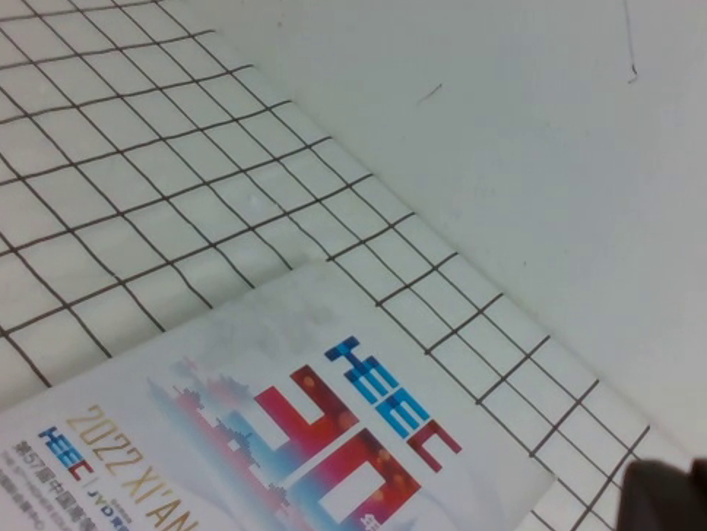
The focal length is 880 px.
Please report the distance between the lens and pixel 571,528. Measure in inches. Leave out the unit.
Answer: 21.6
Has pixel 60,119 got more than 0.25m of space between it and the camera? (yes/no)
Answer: yes
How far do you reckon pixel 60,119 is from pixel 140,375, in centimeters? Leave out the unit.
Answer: 20.9
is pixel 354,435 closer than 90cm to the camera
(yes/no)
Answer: yes
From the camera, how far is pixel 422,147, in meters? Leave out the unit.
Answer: 0.673
